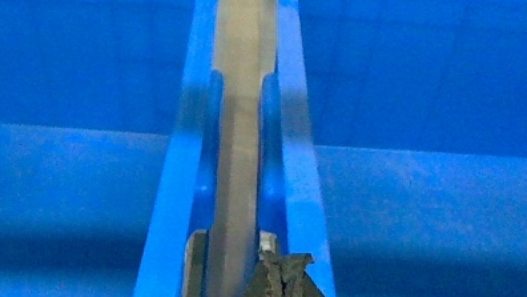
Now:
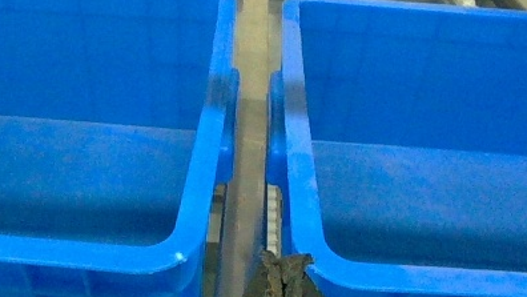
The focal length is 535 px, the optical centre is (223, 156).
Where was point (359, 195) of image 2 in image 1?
[369, 213]
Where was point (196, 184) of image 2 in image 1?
[159, 257]
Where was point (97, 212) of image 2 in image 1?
[56, 241]
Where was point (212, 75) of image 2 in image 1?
[187, 85]
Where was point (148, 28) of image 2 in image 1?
[113, 16]
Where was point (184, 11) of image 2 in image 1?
out of view
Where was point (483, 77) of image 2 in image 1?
[517, 72]
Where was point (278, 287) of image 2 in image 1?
on the gripper
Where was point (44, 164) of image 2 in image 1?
out of view
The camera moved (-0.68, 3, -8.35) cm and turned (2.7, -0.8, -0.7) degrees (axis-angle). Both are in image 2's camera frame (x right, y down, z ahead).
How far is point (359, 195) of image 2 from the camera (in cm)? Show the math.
In image 1: (369, 213)
Lens distortion: small
With the camera's turn undone = (369, 213) rotated by (-2.7, 0.8, 0.7) degrees = (377, 241)
Parallax in y = 241 - 195 = 46 px
Pixels from centre = 241 - 156 = 85 px
Depth = (focal length * move down - pixels from centre * move ahead) / parallax = (535 * 3 - 85 * (-8.35)) / 46 = (1605 - (-709.75)) / 46 = 2314.75 / 46 = 50.3 cm
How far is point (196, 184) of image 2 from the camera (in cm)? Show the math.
In image 1: (159, 257)
Lens distortion: small
With the camera's turn undone = (159, 257) rotated by (-2.7, 0.8, 0.7) degrees = (165, 282)
Parallax in y = 282 - 184 = 98 px
Pixels from centre = 282 - 156 = 126 px
Depth = (focal length * move down - pixels from centre * move ahead) / parallax = (535 * 3 - 126 * (-8.35)) / 98 = (1605 - (-1052.1)) / 98 = 2657.1 / 98 = 27.1 cm
